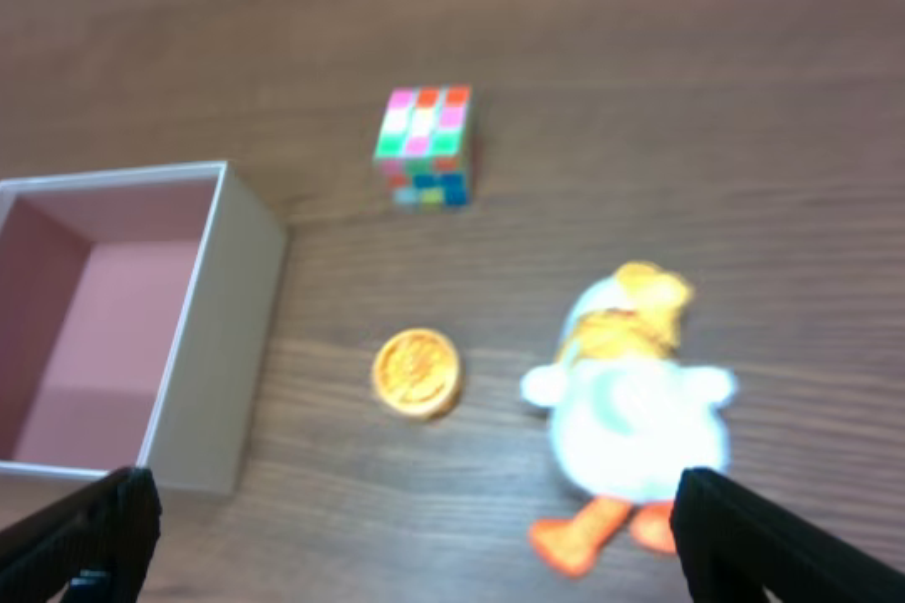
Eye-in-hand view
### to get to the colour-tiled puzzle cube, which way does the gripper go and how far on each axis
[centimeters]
Right: 0.9 centimetres, up: 2.1 centimetres and forward: 29.3 centimetres

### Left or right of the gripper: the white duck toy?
Right

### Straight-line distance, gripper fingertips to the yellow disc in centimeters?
~23.1 centimetres

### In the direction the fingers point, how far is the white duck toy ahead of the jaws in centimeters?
~11.3 centimetres

